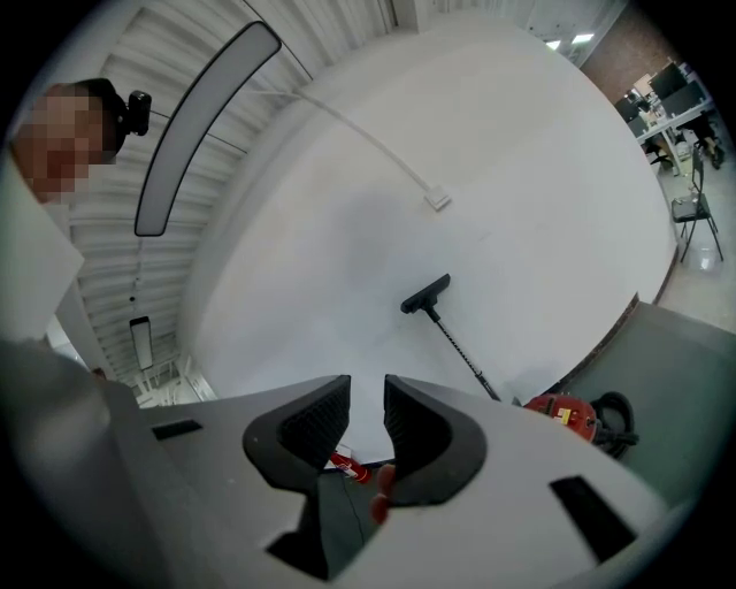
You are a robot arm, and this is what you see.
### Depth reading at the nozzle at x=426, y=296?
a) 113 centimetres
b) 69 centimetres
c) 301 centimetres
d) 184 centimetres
b

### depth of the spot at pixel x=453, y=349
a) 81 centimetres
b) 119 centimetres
a

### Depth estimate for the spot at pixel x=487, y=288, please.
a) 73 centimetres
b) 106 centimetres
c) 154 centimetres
a

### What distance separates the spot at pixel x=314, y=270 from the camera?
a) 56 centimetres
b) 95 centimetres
b

